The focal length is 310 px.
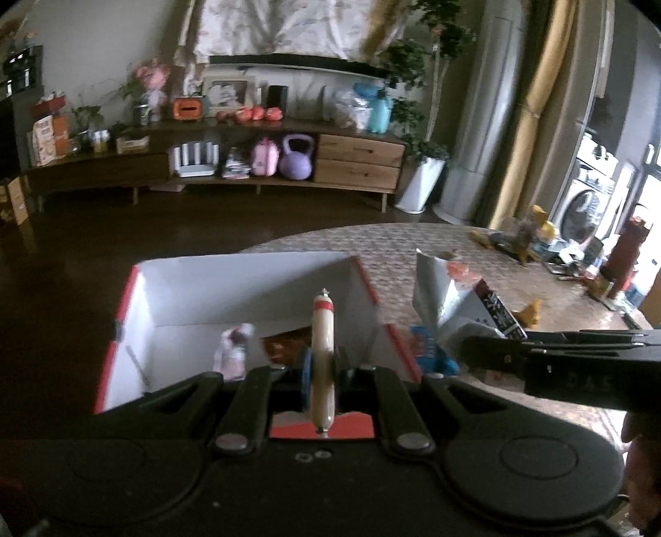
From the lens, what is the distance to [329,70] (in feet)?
5.01

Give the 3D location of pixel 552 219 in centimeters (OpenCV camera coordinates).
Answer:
(147.6, -40.2, 156.3)

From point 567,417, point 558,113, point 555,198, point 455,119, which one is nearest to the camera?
point 567,417

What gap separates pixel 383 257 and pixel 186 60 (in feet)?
5.41

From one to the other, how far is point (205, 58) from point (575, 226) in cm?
276.4

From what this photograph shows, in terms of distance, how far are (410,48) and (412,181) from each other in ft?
2.75

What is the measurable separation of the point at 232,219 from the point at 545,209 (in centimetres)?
189.9

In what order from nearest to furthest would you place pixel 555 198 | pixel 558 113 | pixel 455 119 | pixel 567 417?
pixel 567 417
pixel 558 113
pixel 555 198
pixel 455 119

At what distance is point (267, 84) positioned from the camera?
62.78 inches

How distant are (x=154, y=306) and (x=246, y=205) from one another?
1.47m

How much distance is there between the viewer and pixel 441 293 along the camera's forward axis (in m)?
0.19

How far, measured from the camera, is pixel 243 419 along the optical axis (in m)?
0.07

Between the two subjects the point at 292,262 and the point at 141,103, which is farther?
the point at 141,103

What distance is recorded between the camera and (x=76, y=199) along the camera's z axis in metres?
1.60

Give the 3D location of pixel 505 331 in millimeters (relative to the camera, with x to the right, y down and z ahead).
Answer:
(121, 33, 180)

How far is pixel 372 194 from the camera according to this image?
205.1 cm

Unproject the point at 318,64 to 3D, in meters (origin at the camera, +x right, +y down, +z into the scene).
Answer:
(-0.035, -1.288, 1.498)

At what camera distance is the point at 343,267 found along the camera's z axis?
0.40 meters

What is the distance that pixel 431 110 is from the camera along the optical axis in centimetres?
160.4

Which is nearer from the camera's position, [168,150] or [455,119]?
[168,150]

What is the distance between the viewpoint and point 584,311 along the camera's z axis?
56.7cm

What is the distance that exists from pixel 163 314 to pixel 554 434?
1.386 feet

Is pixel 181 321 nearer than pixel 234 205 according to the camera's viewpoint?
Yes
